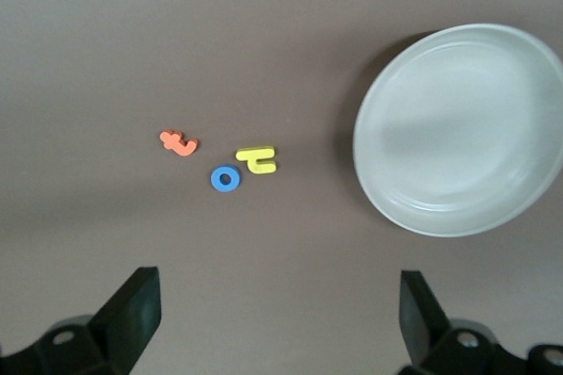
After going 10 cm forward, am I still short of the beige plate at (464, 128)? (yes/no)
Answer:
yes
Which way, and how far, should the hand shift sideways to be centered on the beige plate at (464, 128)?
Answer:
15.5 cm right
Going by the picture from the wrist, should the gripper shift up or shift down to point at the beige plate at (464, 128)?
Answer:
up
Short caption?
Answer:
Colourful small pieces beside a pale dish
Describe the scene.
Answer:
A pale, shallow round dish sits at the upper right of a plain grey surface. To its left are three small colourful pieces: an orange one, a blue ring and a yellow one shaped like a letter. Two black gripper fingers reach in from the bottom corners.
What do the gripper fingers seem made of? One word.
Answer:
Plastic
